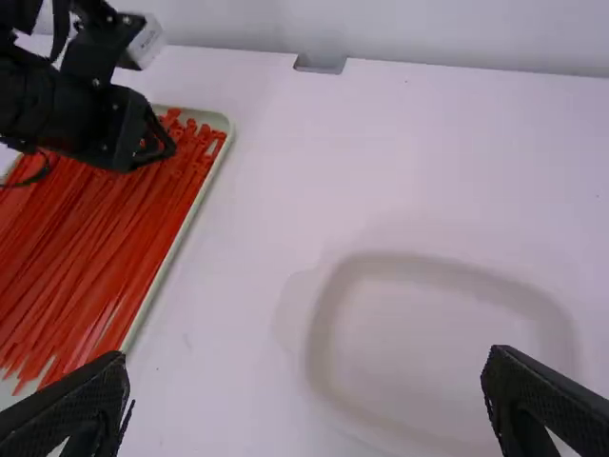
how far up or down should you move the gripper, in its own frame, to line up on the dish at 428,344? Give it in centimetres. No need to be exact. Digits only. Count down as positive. 14
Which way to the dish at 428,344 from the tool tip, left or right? right
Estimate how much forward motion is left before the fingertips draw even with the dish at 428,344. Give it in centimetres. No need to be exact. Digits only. 16
